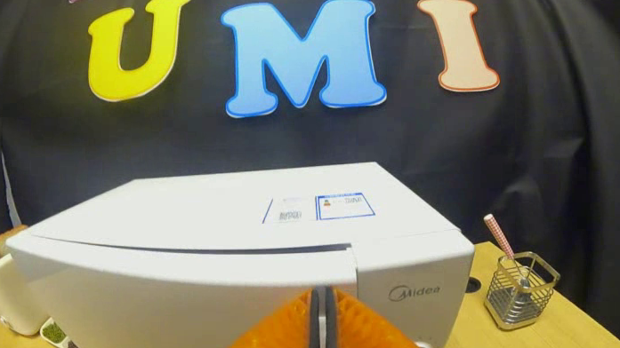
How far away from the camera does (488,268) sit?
47.8 centimetres

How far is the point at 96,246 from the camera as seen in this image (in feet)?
0.548

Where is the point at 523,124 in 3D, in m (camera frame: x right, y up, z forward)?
(0.508, 0.139, 0.552)

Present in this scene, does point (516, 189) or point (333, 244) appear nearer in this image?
point (333, 244)

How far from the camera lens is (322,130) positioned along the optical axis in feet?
1.912

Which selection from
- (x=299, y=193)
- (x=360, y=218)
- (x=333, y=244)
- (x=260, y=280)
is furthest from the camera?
(x=299, y=193)

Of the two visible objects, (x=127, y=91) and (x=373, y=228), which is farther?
(x=127, y=91)

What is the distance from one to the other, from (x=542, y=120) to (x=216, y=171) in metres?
0.771

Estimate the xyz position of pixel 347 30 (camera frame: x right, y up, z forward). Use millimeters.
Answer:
(76, 354, 552)

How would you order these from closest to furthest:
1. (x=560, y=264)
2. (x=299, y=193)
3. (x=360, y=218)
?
(x=360, y=218) < (x=299, y=193) < (x=560, y=264)

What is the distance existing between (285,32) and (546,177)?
28.54 inches

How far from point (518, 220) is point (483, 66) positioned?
0.444 meters

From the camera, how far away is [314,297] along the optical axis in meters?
0.128

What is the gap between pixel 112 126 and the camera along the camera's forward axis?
57.2 cm

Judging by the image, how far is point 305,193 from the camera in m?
0.267

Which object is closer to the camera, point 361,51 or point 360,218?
point 360,218

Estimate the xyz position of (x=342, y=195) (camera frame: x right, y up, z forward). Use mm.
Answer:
(29, -22, 254)

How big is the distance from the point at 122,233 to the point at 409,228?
0.685 ft

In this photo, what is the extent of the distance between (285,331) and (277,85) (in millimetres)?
551

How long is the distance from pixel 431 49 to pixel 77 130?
35.00 inches

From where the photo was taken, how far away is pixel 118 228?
7.86 inches

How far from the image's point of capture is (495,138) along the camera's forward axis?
574 mm

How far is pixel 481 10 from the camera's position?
53.3 cm
